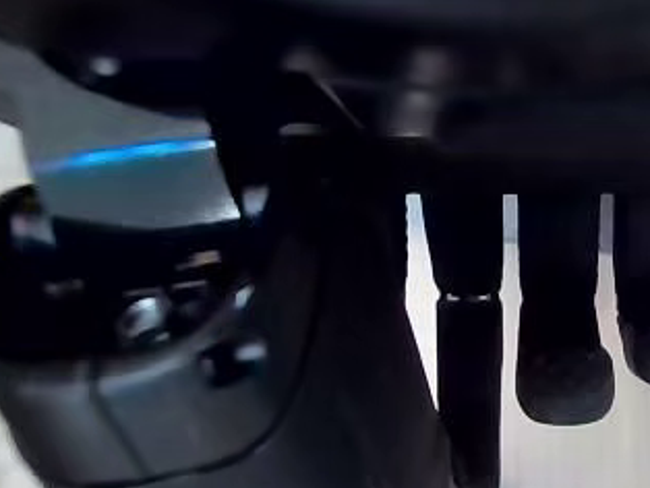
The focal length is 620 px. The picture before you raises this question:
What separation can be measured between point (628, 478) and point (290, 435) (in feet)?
0.675

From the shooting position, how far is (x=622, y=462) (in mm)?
209

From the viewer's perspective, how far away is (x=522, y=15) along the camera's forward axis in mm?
44

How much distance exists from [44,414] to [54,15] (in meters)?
0.026

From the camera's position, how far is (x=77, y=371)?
0.046 m

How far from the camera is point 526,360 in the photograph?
121 mm

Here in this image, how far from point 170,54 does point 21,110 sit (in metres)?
0.013

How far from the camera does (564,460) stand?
0.807 ft

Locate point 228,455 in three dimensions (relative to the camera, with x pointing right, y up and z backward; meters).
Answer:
(-0.007, -0.016, -0.048)

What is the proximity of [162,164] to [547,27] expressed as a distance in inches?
1.16

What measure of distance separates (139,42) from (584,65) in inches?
1.24

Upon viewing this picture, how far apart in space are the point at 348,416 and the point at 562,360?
7.7 cm

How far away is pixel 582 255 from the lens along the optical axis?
11.8cm

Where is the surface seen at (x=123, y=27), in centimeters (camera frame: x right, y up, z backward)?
(-1.3, 1.4, -4.8)

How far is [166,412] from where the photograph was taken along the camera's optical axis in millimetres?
46

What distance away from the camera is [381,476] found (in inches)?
2.29

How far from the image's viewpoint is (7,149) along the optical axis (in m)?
0.326

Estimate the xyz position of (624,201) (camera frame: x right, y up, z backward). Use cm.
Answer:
(5.9, 0.9, -11.9)
